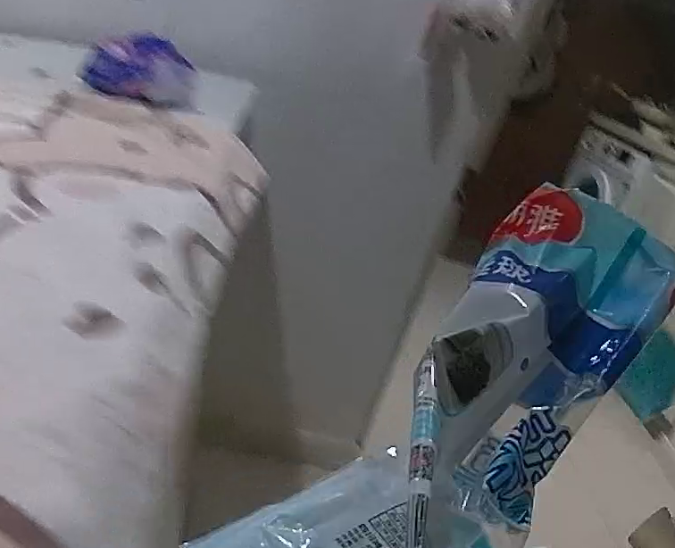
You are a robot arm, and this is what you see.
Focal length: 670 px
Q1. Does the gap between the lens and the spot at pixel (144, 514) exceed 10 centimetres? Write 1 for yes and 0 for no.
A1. 1

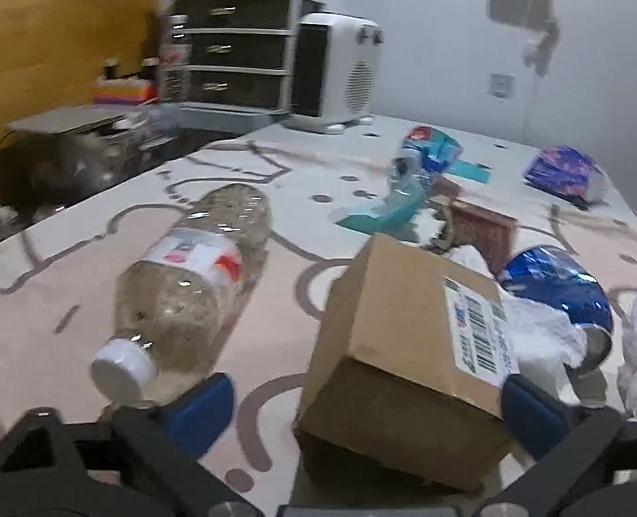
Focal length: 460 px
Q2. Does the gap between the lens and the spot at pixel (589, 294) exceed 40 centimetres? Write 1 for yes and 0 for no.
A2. 0

